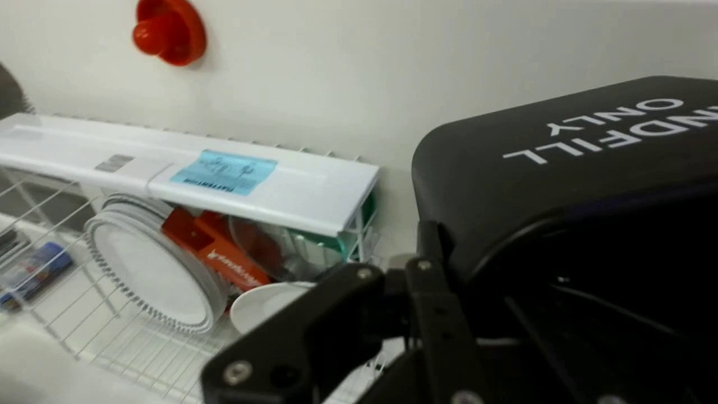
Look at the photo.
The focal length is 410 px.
Q1. i need the depth for the spot at (266, 244)
a: 593 millimeters
b: 334 millimeters
A1. a: 593 millimeters

Q2. i need the depth for the spot at (438, 237)
a: 708 millimeters
b: 149 millimeters
c: 1546 millimeters
d: 324 millimeters
A2. b: 149 millimeters

Q3. i need the depth for the spot at (341, 122)
a: 1615 millimeters
b: 847 millimeters
c: 445 millimeters
d: 233 millimeters
A3. c: 445 millimeters

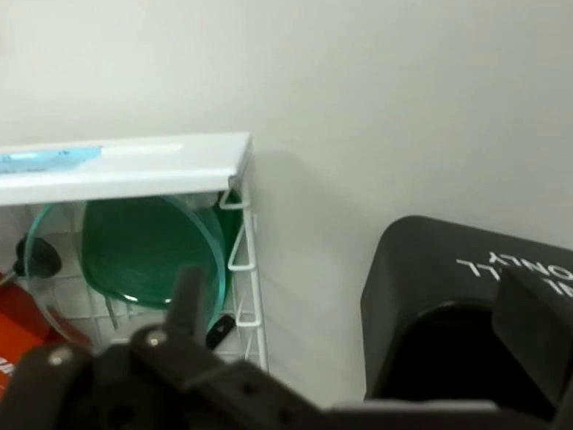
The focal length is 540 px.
Q4. i need the depth for the spot at (506, 29)
a: 209 millimeters
b: 399 millimeters
A4. b: 399 millimeters

Q5. i need the depth for the spot at (420, 26)
a: 227 millimeters
b: 399 millimeters
A5. b: 399 millimeters

Q6. i need the depth for the spot at (262, 198)
a: 262 millimeters
b: 152 millimeters
c: 450 millimeters
d: 88 millimeters
A6. c: 450 millimeters

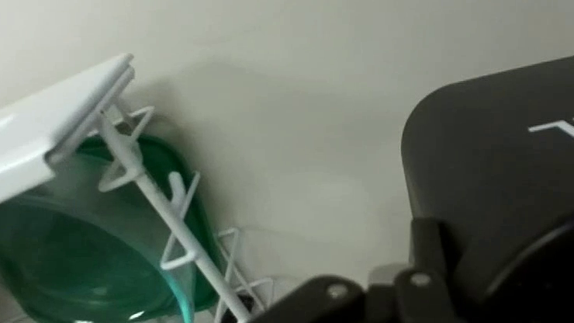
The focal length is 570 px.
Q7. i need the depth for the spot at (555, 124)
a: 103 millimeters
b: 146 millimeters
c: 73 millimeters
A7. b: 146 millimeters

Q8. i need the depth for the spot at (325, 145)
a: 616 millimeters
b: 332 millimeters
A8. b: 332 millimeters

Q9. i need the depth for the spot at (558, 101)
a: 160 millimeters
b: 270 millimeters
A9. a: 160 millimeters

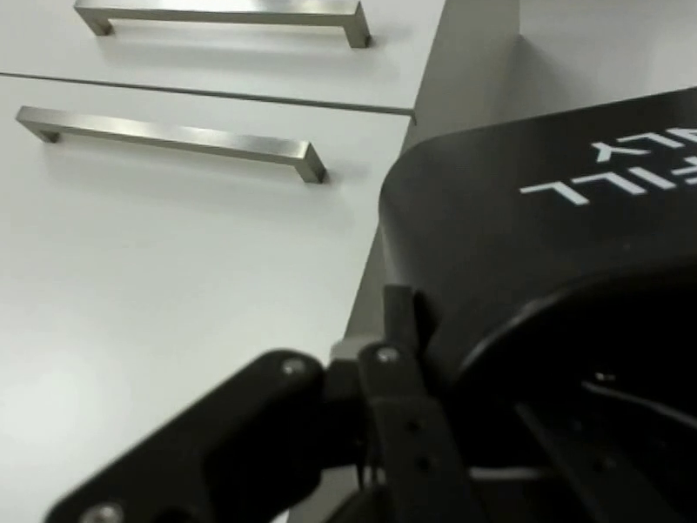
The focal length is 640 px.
Q10. i need the depth for the spot at (409, 33)
a: 718 millimeters
b: 451 millimeters
c: 1144 millimeters
A10. b: 451 millimeters

Q11. i need the depth for the spot at (70, 79)
a: 1029 millimeters
b: 530 millimeters
A11. b: 530 millimeters

Q12. i need the depth for the spot at (55, 104)
a: 523 millimeters
b: 890 millimeters
A12. a: 523 millimeters

